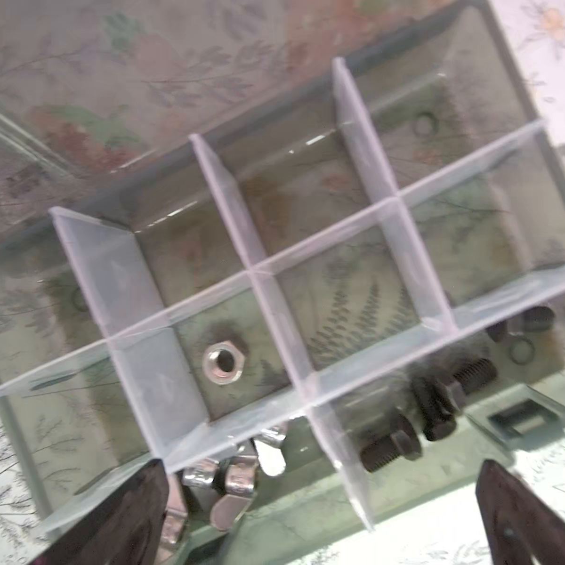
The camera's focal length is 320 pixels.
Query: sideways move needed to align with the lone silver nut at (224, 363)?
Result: 6.4 centimetres left.
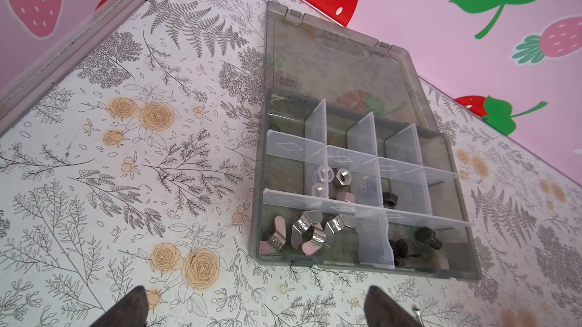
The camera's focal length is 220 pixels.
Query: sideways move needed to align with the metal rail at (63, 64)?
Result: 24.0 centimetres left.
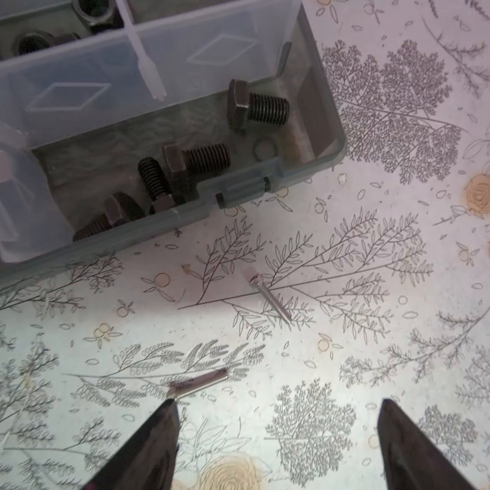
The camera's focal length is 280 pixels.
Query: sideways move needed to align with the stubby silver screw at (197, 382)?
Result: 5.0 centimetres left.
